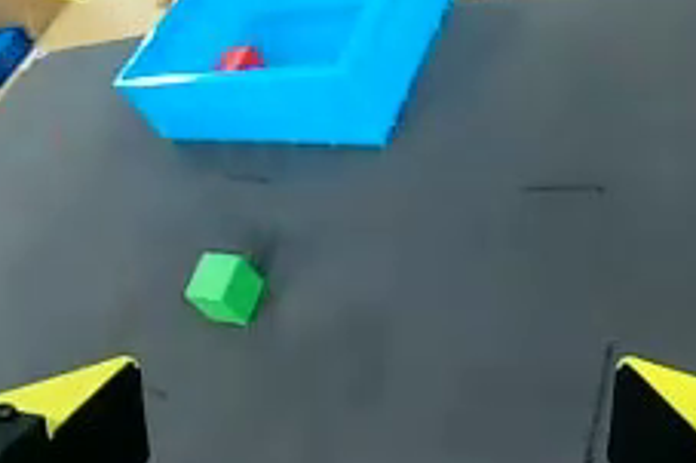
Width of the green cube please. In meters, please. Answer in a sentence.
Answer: For the green cube, the width is 0.045 m.
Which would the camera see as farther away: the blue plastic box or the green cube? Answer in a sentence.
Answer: Depth comparison of the blue plastic box and the green cube: the farther is the blue plastic box.
